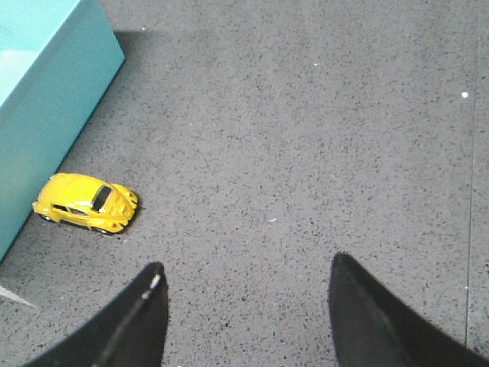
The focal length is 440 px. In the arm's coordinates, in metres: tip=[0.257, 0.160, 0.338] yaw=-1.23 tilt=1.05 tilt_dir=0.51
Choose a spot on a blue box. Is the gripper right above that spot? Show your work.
Blue box: at (44, 55)
Going straight down, the gripper lands: below the image
Offset right in the image ~ -0.234 m
Offset up in the image ~ 0.310 m
Image right, in the arm's axes = (cos(yaw), sin(yaw)) = (cos(-1.23), sin(-1.23)) = (0.334, -0.942)
Image up, in the arm's axes = (-sin(yaw), cos(yaw)) = (0.942, 0.334)
Move = offset right * image right + offset up * image up = -0.234 * (0.334, -0.942) + 0.310 * (0.942, 0.334) = (0.214, 0.324) m
Goal = tip + move = (0.257, 0.160) + (0.214, 0.324) = (0.471, 0.484) m
Distance to move = sqrt(0.214**2 + 0.324**2) = 0.388 m
Lined up (within 0.02 m)? 0.388 >= 0.02, so no
